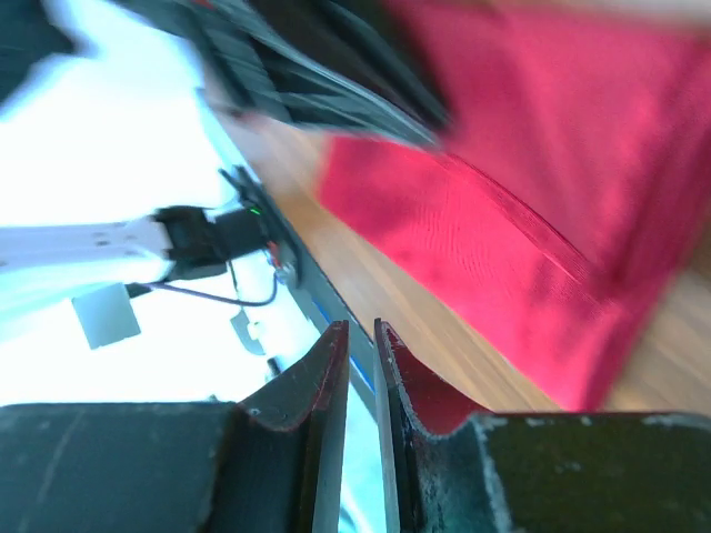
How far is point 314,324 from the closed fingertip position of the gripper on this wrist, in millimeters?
426

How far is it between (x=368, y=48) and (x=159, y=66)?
0.598 meters

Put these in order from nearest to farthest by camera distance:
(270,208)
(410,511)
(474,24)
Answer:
1. (410,511)
2. (474,24)
3. (270,208)

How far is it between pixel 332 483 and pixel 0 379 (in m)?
1.573

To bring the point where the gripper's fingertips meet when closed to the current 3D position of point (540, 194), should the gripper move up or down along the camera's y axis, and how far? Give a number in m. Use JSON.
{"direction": "up", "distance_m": 0.051}

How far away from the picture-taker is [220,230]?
543 mm

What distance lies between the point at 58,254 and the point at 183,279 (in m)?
0.137

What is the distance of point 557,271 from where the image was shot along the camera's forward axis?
189mm

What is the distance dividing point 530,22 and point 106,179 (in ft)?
2.476

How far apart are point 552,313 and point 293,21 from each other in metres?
0.161

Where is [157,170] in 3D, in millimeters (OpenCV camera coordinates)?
(-365, -181, 764)

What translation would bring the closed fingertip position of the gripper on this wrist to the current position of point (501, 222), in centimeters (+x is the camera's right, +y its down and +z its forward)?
(6.7, -4.2, 6.1)

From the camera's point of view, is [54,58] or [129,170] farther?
[129,170]

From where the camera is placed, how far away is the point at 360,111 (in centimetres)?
19.6

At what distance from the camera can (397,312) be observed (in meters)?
0.353

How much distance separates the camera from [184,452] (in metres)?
0.032

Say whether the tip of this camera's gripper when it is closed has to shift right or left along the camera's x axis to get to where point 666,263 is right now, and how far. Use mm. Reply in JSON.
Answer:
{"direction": "right", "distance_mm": 104}

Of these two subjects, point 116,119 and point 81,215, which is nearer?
point 116,119

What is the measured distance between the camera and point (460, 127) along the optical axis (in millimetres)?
207

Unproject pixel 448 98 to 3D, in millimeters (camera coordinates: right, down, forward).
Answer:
(39, -81, 202)

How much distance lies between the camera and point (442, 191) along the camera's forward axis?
0.239 m

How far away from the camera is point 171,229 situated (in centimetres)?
49.9

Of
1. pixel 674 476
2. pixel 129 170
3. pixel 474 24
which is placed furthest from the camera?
pixel 129 170

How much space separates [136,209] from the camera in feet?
2.602

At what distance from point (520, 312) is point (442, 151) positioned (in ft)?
0.297

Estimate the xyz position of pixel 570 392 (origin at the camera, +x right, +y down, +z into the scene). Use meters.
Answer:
(0.093, 0.054, 0.196)

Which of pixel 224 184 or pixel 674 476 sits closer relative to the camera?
pixel 674 476
